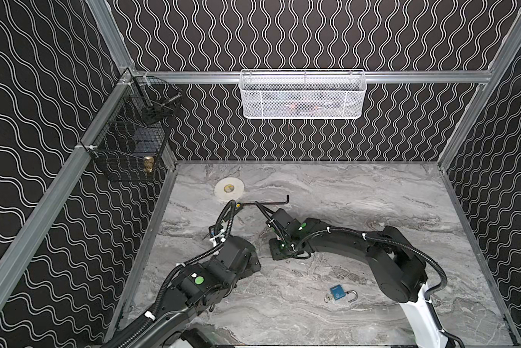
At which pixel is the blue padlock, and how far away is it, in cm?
(337, 292), 87.4 cm
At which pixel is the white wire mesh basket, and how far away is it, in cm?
(300, 94), 61.5 cm
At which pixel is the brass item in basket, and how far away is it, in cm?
(149, 161), 82.7 cm
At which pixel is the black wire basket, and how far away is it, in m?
(129, 141), 0.956 m
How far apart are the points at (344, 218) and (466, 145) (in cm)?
57.2
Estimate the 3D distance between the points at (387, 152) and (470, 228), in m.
0.433
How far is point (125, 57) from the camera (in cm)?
88.2
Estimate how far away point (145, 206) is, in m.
1.075
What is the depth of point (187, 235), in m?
0.997
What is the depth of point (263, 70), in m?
0.963
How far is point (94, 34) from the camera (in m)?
0.800
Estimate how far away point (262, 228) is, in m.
1.019
